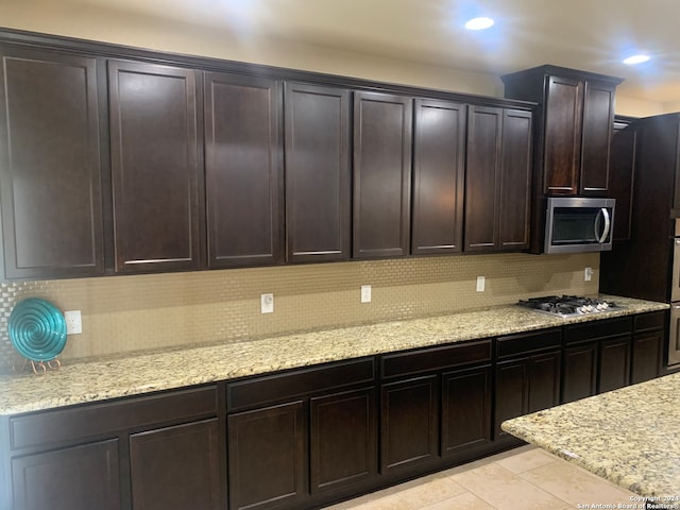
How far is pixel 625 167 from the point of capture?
13.9 feet

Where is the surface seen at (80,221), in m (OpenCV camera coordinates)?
(-1.21, -0.16, 2.23)

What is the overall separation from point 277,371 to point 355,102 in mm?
1635

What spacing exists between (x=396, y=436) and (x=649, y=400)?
1399 millimetres

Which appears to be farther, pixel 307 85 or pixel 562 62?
pixel 562 62

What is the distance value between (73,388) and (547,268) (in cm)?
379

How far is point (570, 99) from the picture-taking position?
3670 millimetres

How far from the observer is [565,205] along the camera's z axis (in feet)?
12.0

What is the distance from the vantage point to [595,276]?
466cm

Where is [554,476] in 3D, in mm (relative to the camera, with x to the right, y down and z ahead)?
(1384, 1432, 3098)

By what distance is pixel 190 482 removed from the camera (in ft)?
7.59

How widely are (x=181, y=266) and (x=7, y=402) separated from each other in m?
0.93

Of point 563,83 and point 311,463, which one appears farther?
point 563,83

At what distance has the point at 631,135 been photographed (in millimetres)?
4250

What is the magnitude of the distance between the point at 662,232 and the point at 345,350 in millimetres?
3164

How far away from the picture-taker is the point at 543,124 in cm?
359

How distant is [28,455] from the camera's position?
6.46ft

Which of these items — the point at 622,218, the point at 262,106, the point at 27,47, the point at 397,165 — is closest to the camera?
the point at 27,47

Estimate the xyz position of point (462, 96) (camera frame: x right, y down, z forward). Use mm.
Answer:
(840, -1087, 3279)

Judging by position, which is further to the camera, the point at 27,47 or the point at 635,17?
the point at 635,17

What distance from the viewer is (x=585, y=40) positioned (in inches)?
118

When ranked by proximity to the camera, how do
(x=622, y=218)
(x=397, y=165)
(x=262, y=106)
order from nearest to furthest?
(x=262, y=106) < (x=397, y=165) < (x=622, y=218)

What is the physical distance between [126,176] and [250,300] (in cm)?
106
